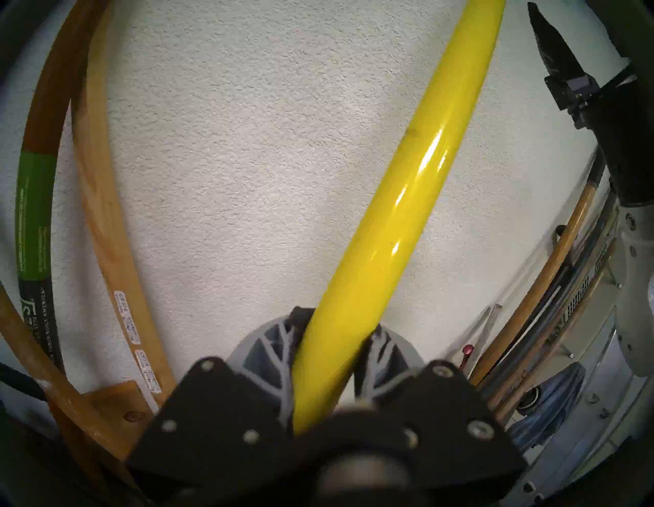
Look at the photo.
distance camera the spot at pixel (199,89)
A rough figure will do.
8 inches from the camera.
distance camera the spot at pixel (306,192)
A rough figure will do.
11 inches from the camera.
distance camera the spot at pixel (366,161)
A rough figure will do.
11 inches from the camera.
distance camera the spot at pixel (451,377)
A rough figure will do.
3 inches from the camera.
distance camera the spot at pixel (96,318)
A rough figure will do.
9 inches from the camera.
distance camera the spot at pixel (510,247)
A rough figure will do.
20 inches from the camera.
